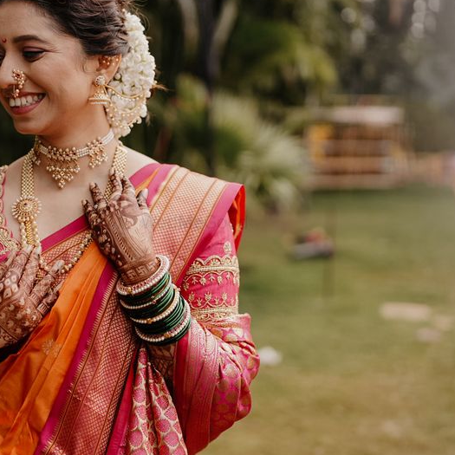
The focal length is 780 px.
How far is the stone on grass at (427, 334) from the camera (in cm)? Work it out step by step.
Endpoints: (415, 332), (442, 336)
Physical span ≈ 23.1 cm
Span in the image = √((442 − 415)² + (336 − 332)²) = 27 px
Distance = focal length × physical span / span in the image = 780 × 23.1 / 27 = 667.3 cm
